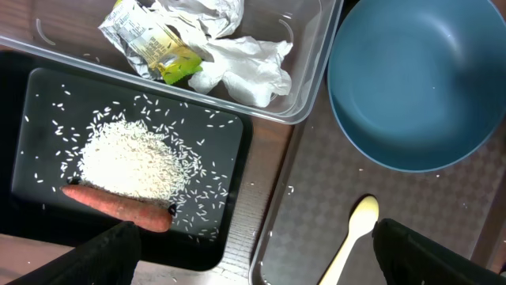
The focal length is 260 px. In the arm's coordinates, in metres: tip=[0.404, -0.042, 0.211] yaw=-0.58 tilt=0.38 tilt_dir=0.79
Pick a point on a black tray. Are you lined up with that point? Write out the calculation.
Black tray: pixel (62, 222)
Going straight down, the gripper lands at: (239, 156)
Error right in the image ≈ -0.213 m
Error up in the image ≈ -0.081 m
Image right, in the arm's axes = (cos(yaw), sin(yaw)) = (cos(-0.58), sin(-0.58)) = (0.836, -0.548)
Image up, in the arm's axes = (-sin(yaw), cos(yaw)) = (0.548, 0.836)
Move = error right × image right + error up × image up = -0.213 × (0.836, -0.548) + (-0.081) × (0.548, 0.836) = (-0.222, 0.049) m
Goal = tip + move = (0.404, -0.042) + (-0.222, 0.049) = (0.182, 0.007) m
Distance to move = √((-0.222)² + 0.049²) = 0.227 m
Lined up (within 0.02 m)? 0.227 ≥ 0.02, so no
